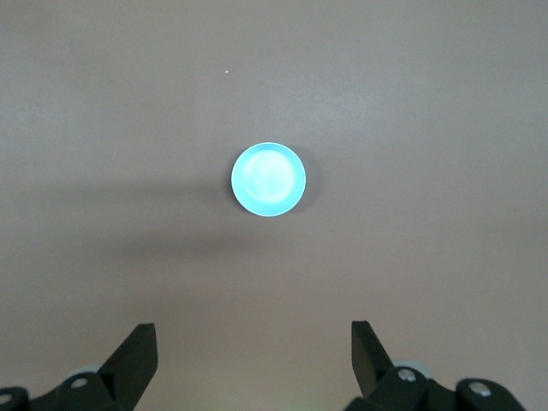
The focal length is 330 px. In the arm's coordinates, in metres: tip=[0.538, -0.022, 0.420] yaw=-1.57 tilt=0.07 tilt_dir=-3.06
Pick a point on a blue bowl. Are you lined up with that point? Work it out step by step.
Blue bowl: pixel (269, 177)
Spot straight below the gripper: (266, 197)
Offset right in the image ≈ 0.006 m
Offset up in the image ≈ 0.034 m
Image right, in the arm's axes = (cos(yaw), sin(yaw)) = (cos(-1.57), sin(-1.57)) = (0.001, -1.000)
Image up, in the arm's axes = (-sin(yaw), cos(yaw)) = (1.000, 0.001)
Move = offset right × image right + offset up × image up = 0.006 × (0.001, -1.000) + 0.034 × (1.000, 0.001) = (0.034, -0.006) m
New position = tip + move = (0.538, -0.022) + (0.034, -0.006) = (0.572, -0.028) m
Length of the move = √(0.034² + (-0.006)²) = 0.035 m
Lined up (within 0.02 m)? 0.035 ≥ 0.02, so no
